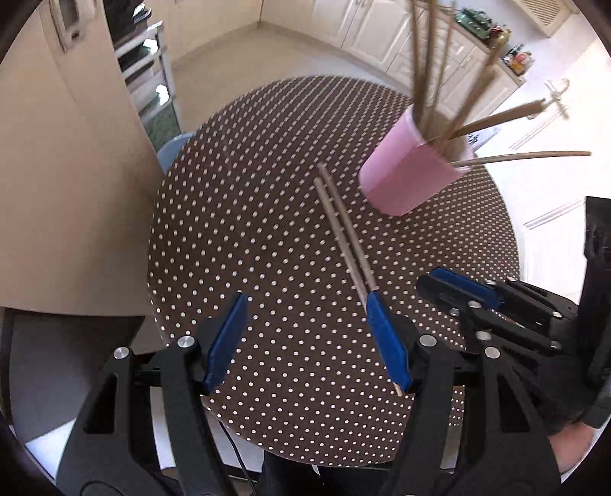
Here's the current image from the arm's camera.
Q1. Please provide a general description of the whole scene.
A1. The photograph shows a kitchen with pale cabinets, viewed from above a round table with a dark, white-dotted covering. Two thin sticks lie on the table beside a container holding several more sticks. Black gripper jaws with blue tips extend into the view from the lower part of the frame.

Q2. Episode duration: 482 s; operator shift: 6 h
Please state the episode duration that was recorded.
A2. 482 s

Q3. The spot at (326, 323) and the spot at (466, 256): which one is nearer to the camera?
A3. It's the spot at (326, 323).

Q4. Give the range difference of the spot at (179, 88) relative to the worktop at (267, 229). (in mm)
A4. It's 816 mm farther away.

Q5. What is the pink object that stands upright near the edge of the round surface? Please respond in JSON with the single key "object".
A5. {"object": "cup"}

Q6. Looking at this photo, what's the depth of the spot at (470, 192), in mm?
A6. Around 304 mm.

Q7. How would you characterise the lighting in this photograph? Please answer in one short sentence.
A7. The scene is brightly and fairly evenly lit.

